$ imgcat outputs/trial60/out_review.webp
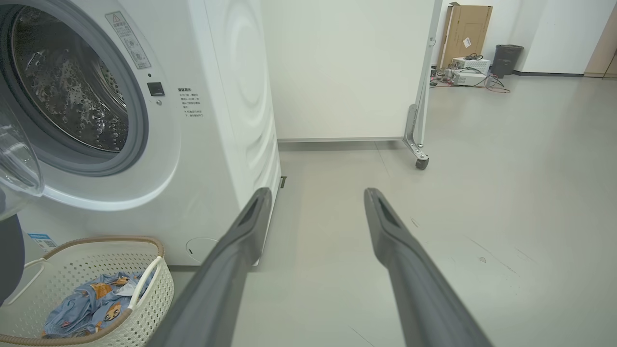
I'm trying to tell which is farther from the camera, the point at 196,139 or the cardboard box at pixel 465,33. The cardboard box at pixel 465,33
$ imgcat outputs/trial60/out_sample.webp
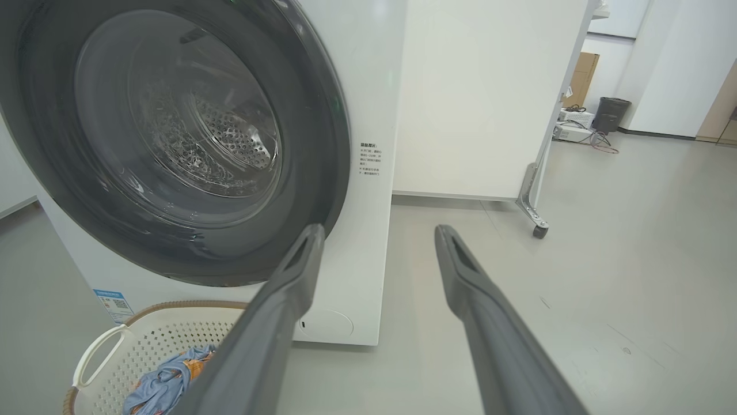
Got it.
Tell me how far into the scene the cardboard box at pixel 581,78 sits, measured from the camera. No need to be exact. 253 cm
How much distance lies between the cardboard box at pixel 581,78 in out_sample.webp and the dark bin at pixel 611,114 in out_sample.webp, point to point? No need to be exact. 44 cm
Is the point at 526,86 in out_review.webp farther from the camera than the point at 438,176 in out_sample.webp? Yes
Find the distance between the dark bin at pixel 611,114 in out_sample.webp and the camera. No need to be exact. 242 cm
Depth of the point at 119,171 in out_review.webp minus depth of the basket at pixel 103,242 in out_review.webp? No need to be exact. -7 cm
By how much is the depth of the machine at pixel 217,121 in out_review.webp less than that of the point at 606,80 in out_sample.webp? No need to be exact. 217 cm
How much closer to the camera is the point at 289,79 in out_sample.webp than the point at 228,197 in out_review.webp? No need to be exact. 16 cm
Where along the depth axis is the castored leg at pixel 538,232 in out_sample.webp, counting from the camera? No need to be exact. 99 cm
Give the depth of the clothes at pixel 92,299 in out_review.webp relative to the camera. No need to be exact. 48 cm
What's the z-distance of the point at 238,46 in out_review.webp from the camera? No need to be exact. 47 cm
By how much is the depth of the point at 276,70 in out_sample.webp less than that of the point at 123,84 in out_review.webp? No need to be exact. 6 cm
